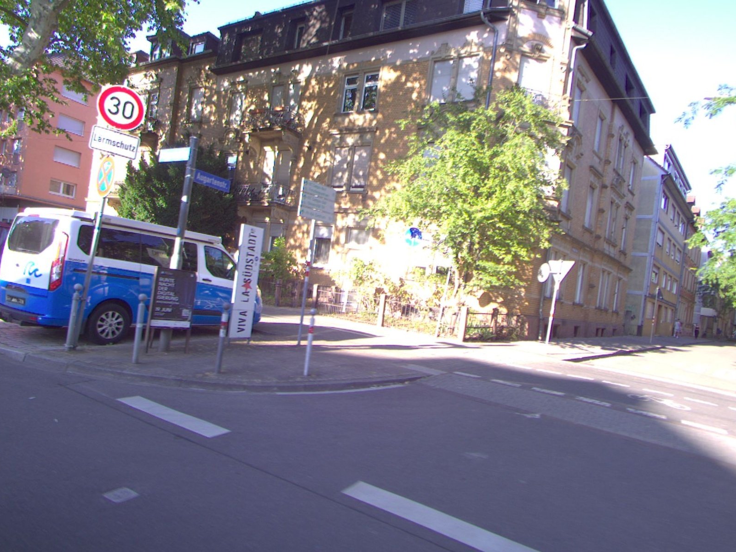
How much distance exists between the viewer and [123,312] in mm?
7646

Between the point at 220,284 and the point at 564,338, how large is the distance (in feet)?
52.6

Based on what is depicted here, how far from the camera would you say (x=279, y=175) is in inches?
928

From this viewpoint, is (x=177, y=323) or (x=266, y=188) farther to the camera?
(x=266, y=188)

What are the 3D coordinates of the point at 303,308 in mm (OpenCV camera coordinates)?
(-2695, 1350, 19188)

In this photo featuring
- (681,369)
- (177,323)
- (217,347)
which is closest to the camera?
(177,323)

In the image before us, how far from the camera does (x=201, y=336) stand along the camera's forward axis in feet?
31.9

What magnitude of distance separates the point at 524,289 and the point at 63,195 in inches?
1677

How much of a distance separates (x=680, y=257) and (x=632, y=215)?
71.2 ft

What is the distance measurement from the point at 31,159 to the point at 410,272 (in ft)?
125

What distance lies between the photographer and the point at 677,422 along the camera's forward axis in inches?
251

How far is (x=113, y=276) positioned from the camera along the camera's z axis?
7.60 metres

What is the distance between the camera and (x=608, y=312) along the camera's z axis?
82.4 feet

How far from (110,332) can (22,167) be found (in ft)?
137

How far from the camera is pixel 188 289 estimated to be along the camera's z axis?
7.23 m

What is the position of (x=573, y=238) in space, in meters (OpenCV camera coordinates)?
(9.22, -1.61, 20.16)

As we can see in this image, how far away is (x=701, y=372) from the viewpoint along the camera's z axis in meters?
15.6

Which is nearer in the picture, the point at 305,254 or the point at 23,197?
the point at 305,254

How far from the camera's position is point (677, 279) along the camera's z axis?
4326 centimetres

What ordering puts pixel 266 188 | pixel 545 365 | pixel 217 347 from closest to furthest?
1. pixel 217 347
2. pixel 545 365
3. pixel 266 188

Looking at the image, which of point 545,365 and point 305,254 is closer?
point 545,365

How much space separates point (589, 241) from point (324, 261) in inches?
510

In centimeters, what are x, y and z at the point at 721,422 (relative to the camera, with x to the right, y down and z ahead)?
(544, 216, 680)
